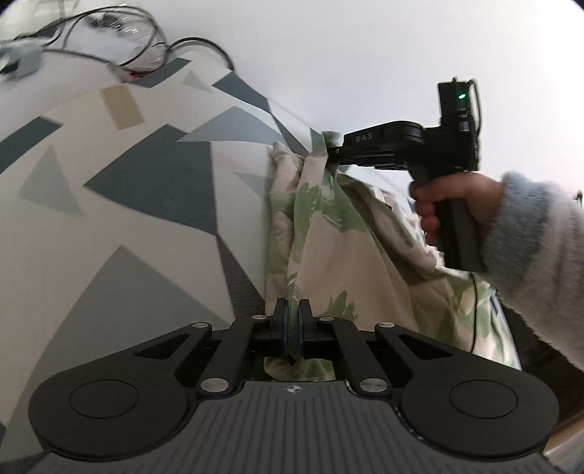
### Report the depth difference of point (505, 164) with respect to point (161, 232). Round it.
~32 centimeters

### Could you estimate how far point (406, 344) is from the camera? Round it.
~8 centimeters

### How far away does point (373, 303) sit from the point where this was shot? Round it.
~21 centimeters

